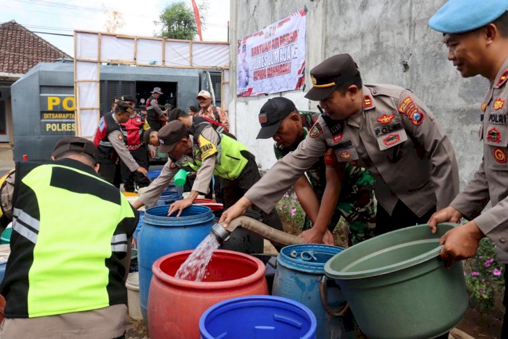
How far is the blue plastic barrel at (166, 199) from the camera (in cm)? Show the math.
Endpoints: (156, 201), (182, 198)
Actual span ≈ 27.3 cm
Span in the image = √((182 - 156)² + (201 - 198)²) = 26 px
Focal length ≈ 420 px
Distance = focal length × actual span / span in the image = 420 × 27.3 / 26 = 441.0 cm
